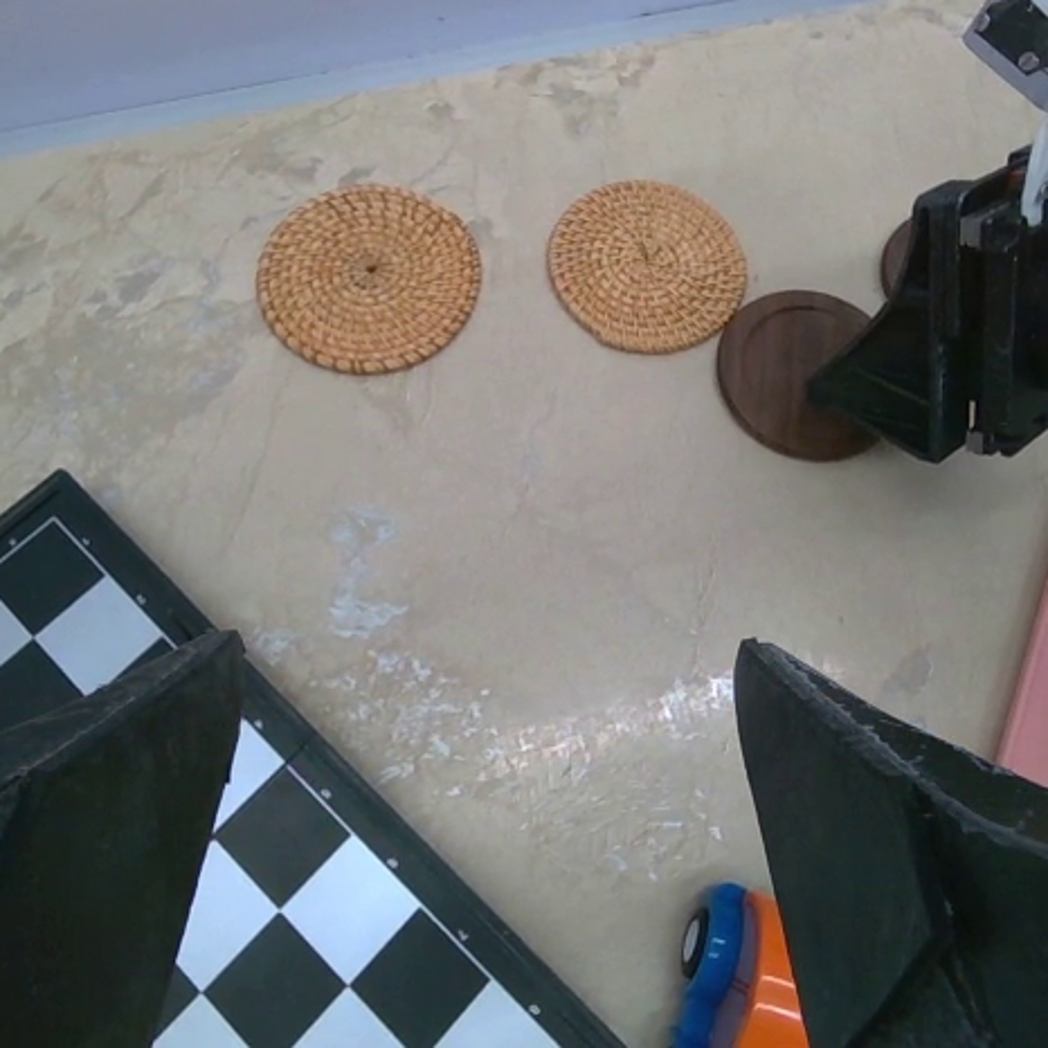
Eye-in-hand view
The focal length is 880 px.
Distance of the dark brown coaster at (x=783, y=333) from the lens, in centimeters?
42.2 cm

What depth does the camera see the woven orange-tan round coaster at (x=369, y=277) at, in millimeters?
423 mm

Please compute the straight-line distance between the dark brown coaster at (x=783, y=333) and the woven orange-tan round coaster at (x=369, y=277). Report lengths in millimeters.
201 mm

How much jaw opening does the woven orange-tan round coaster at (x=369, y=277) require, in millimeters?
107 mm

